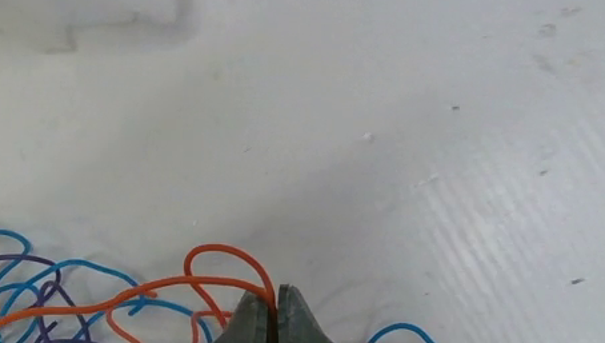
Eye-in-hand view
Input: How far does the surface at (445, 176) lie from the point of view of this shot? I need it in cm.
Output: approx. 20.4 centimeters
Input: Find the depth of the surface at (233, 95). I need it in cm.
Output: approx. 21.8 centimeters
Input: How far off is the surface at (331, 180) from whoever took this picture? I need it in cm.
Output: approx. 20.9 centimeters
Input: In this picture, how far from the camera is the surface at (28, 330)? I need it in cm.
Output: approx. 21.0 centimeters
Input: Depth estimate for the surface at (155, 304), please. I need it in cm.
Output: approx. 20.9 centimeters
